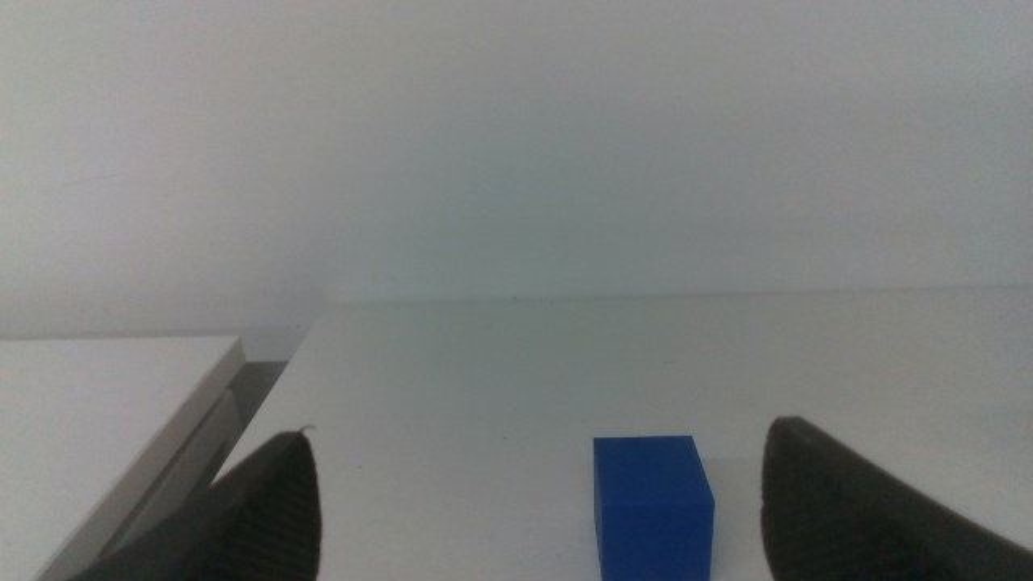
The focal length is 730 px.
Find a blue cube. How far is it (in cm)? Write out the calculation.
Location: (654, 499)
Edges: (596, 508), (714, 508)
Span in pixels = 714 - 596 = 118 px
Physical span ≈ 5.0 cm
Distance from the camera = focal length · physical span / span in pixels = 730 · 5.0 / 118 = 30.9 cm
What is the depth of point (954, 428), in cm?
44.7
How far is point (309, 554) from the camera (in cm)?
11.4
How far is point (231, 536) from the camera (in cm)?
8.9
